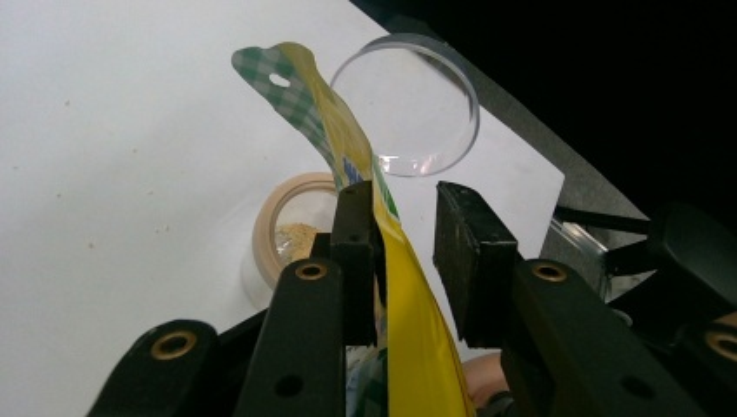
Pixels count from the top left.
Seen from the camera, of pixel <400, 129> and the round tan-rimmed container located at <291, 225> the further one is the round tan-rimmed container located at <291, 225>.
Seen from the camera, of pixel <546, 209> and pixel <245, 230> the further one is pixel <546, 209>.
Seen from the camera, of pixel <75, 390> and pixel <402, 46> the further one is pixel <75, 390>.
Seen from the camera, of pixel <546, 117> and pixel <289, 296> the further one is pixel <546, 117>.
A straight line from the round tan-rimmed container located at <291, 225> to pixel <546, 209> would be 29 centimeters long.
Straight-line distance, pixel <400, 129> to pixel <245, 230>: 15 centimeters.
